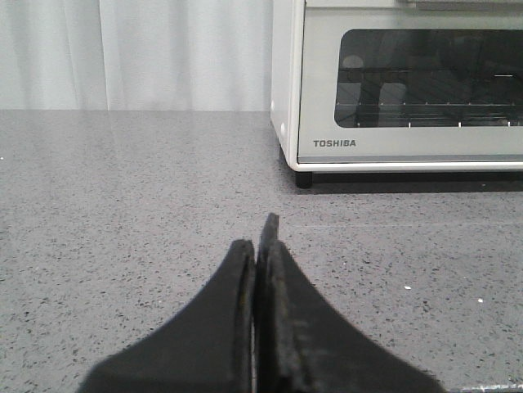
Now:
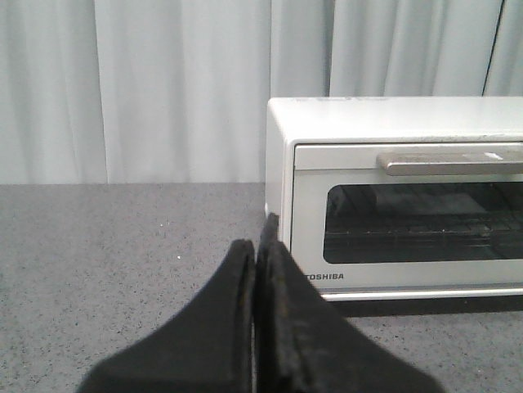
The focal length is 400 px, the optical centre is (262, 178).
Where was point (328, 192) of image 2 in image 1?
[342, 40]
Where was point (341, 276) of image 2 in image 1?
[353, 142]
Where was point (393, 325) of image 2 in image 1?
[407, 198]
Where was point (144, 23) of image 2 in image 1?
out of view
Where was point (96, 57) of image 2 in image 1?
out of view
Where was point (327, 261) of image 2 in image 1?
[338, 125]
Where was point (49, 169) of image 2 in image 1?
[47, 92]
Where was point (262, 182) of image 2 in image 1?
[267, 111]
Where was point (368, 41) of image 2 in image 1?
out of view
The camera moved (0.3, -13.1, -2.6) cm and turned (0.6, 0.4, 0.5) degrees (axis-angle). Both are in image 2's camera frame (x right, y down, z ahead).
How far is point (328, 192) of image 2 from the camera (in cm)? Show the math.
Match in image 1: (342, 40)
Lens distortion: small
Corrected for the turn = (342, 40) rotated by (-0.6, -0.4, -0.5) degrees = (338, 44)
Disparity in y = 44 - 192 = -148 px
Pixels from centre = 44 - 178 = -134 px
Depth = (focal length * move down - pixels from centre * move ahead) / disparity = (400 * (-13.1) - (-134) * (-2.6)) / (-148) = (-5240 - 348.4) / (-148) = -5588.4 / (-148) = 37.8 cm
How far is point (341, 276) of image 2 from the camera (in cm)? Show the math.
Match in image 1: (353, 142)
Lens distortion: small
Corrected for the turn = (353, 142) rotated by (-0.6, -0.4, -0.5) degrees = (350, 145)
Disparity in y = 145 - 276 = -131 px
Pixels from centre = 145 - 178 = -33 px
Depth = (focal length * move down - pixels from centre * move ahead) / disparity = (400 * (-13.1) - (-33) * (-2.6)) / (-131) = (-5240 - 85.8) / (-131) = -5325.8 / (-131) = 40.7 cm
